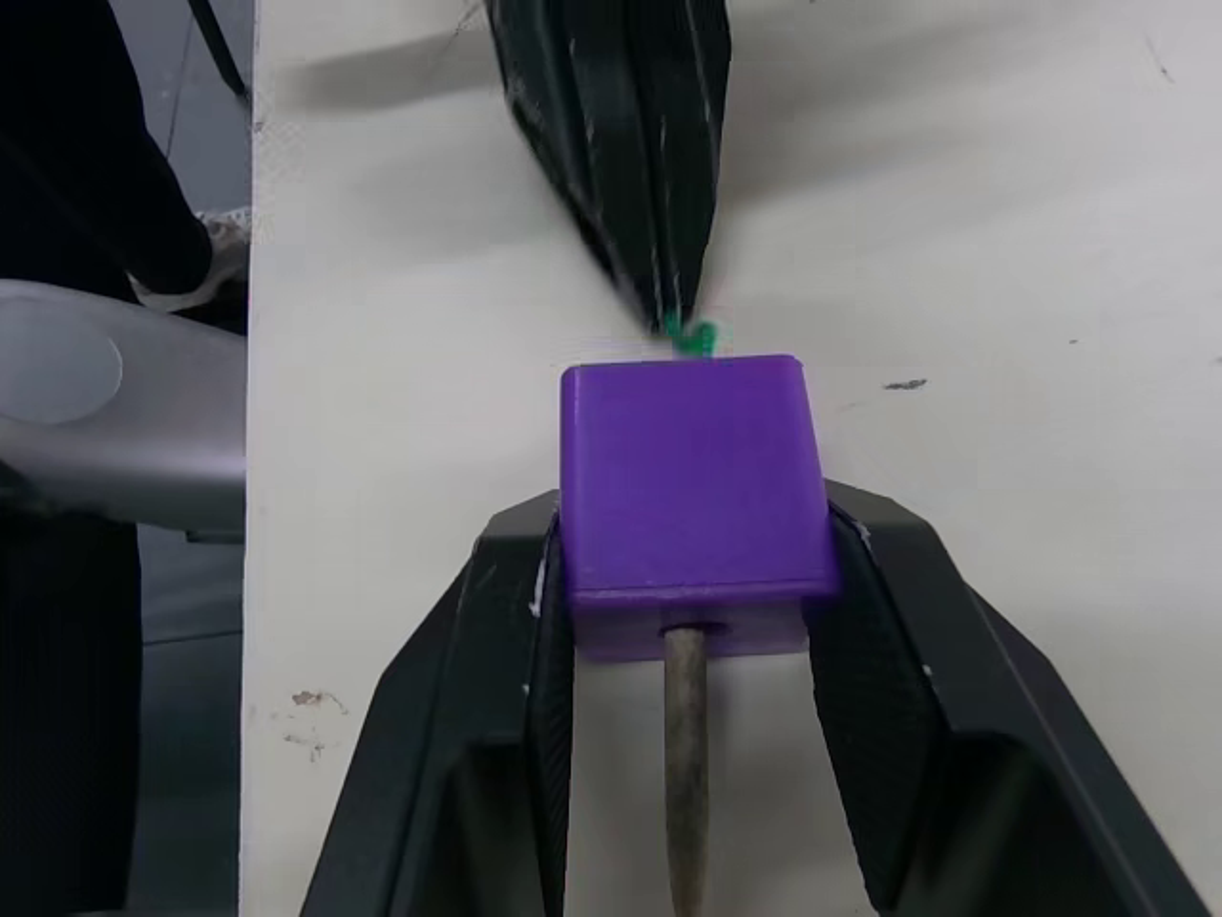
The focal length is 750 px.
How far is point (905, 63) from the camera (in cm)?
13.7
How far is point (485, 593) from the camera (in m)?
0.069
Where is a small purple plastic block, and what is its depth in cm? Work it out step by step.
Position in the image: (694, 501)
Edge pixels: (562, 515), (825, 501)
Size in pixels = √((825 - 562)² + (515 - 501)²) = 263 px
Real size ≈ 2.9 cm
Depth = focal length · real size / size in pixels = 750 · 2.9 / 263 = 8.3 cm
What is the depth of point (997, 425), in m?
0.107
